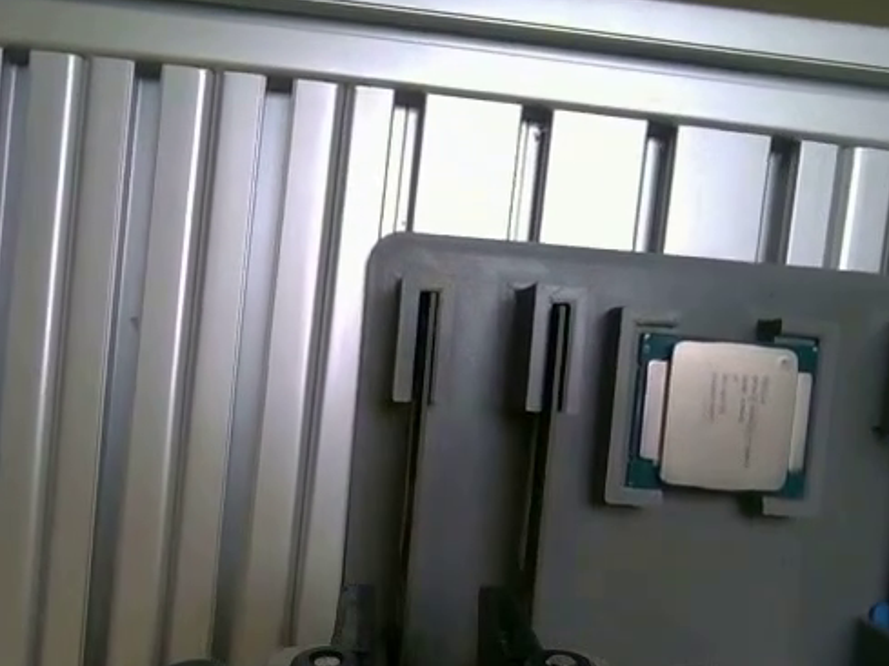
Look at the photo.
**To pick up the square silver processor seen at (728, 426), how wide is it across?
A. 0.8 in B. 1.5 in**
B

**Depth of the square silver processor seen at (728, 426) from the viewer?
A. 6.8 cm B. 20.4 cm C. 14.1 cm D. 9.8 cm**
B

